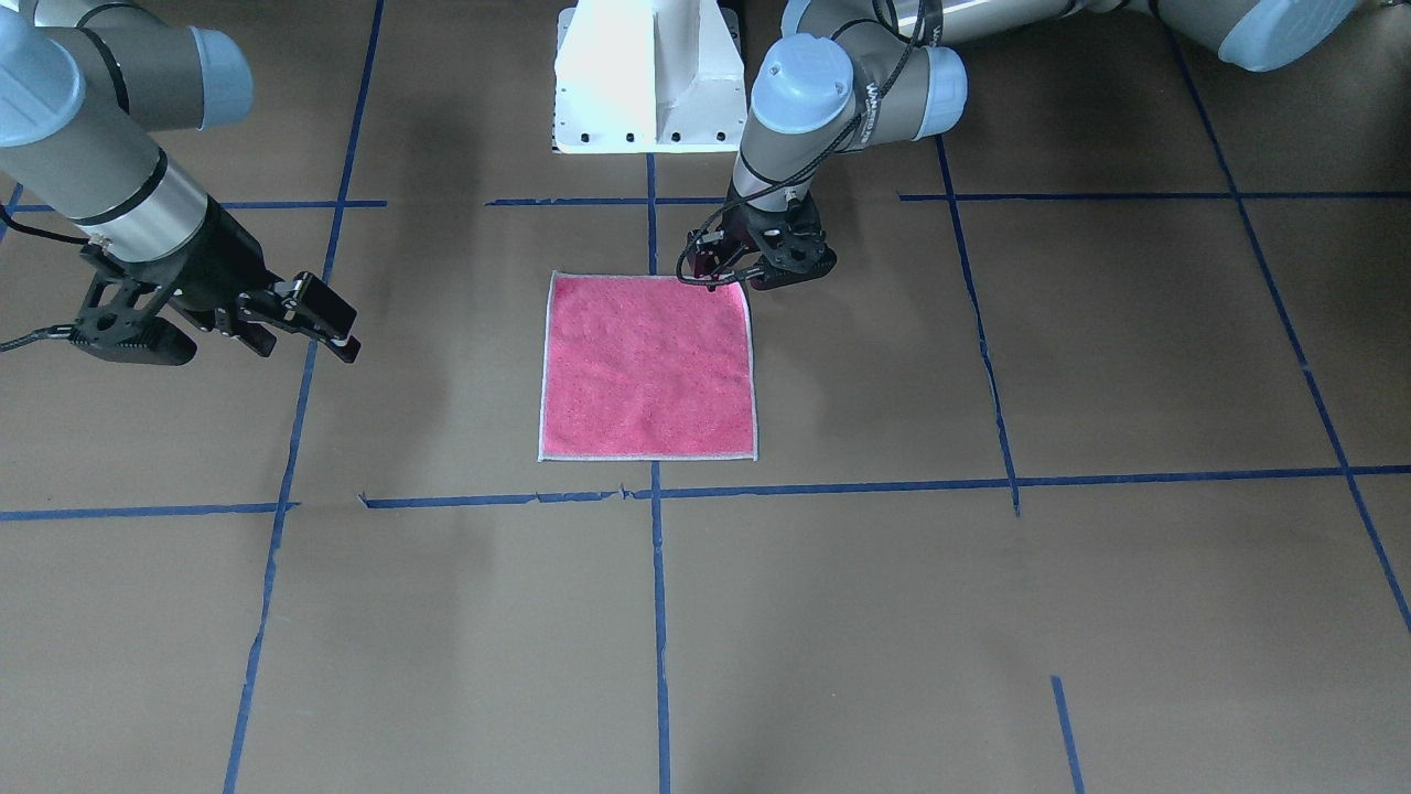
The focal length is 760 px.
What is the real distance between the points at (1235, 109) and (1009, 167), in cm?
37.3
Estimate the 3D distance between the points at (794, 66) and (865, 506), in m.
0.460
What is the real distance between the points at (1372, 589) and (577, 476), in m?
0.870
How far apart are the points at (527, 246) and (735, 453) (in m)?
0.379
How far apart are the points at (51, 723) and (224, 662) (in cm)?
15.6
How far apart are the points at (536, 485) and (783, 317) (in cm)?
35.6
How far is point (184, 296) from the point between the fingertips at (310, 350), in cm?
13.7
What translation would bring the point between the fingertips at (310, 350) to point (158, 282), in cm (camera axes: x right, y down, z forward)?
-2.2, -3.6, -16.1
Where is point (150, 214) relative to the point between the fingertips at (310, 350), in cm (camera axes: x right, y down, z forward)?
-0.8, -7.7, -18.6
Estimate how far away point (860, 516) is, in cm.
83.6
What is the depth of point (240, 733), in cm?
72.5
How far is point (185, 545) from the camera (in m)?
0.786
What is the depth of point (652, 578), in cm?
79.7
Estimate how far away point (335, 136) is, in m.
1.016
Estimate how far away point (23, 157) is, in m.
0.445
